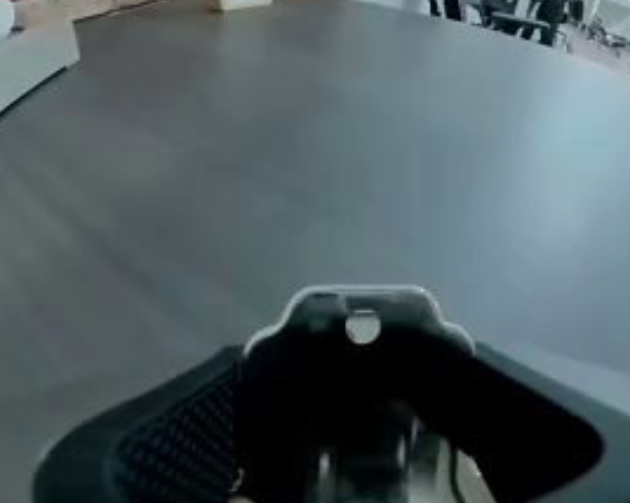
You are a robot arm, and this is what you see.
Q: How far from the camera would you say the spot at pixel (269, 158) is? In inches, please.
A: approximately 8.3 inches
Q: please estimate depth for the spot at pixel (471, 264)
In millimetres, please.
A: approximately 162 millimetres
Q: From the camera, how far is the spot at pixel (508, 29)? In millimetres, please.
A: approximately 1113 millimetres
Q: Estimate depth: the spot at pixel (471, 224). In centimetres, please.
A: approximately 18.0 centimetres
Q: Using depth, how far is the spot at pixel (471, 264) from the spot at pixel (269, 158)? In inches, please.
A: approximately 5.1 inches
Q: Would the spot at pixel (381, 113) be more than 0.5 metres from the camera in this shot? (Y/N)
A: N
